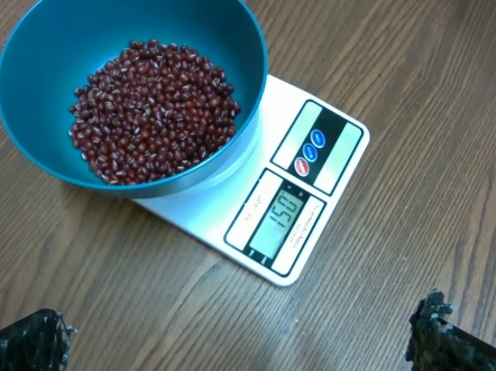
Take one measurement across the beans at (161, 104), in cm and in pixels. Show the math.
Actual size ≈ 12.2 cm
Edge pixels: (84, 159), (217, 66)
Size in the image = √((217 - 84)² + (159 - 66)²) = 162 px
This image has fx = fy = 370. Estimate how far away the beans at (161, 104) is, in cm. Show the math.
Distance from the camera = focal length · actual size / size in the image = 370 · 12.2 / 162 = 27.9 cm
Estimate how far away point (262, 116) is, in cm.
29.9
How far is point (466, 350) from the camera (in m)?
0.075
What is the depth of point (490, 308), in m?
0.271
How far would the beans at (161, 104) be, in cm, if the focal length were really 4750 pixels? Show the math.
Distance from the camera = focal length · actual size / size in the image = 4750 · 12.2 / 162 = 357.7 cm
